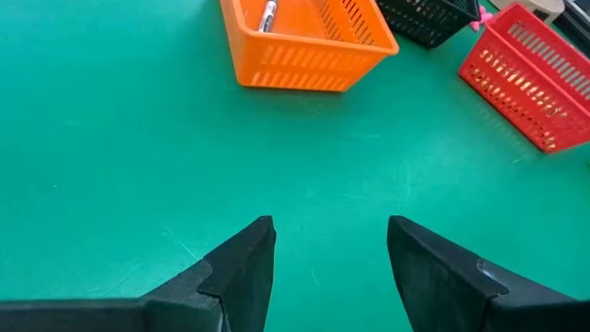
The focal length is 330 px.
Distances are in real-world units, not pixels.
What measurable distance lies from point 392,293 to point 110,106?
0.204 m

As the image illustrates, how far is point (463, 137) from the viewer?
0.305 metres

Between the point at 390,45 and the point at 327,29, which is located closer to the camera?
the point at 390,45

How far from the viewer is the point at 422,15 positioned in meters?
0.320

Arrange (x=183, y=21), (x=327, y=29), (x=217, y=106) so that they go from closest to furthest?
1. (x=217, y=106)
2. (x=183, y=21)
3. (x=327, y=29)

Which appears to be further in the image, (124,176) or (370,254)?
(370,254)

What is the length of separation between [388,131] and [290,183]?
4.21 inches

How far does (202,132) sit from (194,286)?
0.162 m

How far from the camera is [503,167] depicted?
303 millimetres

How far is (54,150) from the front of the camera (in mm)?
175

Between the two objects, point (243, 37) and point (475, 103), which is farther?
point (475, 103)

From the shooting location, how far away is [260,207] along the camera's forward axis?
0.655 ft

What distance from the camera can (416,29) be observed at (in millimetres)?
336

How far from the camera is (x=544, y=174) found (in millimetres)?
318

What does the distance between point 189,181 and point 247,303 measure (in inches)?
5.15

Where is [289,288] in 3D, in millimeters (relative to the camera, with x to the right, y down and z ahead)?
(-3, 67, 181)

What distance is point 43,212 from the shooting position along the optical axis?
6.22 inches

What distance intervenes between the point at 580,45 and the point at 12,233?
719 millimetres

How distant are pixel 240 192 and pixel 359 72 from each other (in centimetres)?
12.5

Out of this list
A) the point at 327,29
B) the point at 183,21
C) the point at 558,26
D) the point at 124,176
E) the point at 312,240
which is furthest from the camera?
the point at 558,26

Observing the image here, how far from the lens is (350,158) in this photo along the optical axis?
0.802ft

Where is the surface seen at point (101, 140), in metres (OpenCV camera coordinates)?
(-0.108, -0.014, 0.186)

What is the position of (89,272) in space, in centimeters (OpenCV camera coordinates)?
(-9.4, 4.9, 15.2)
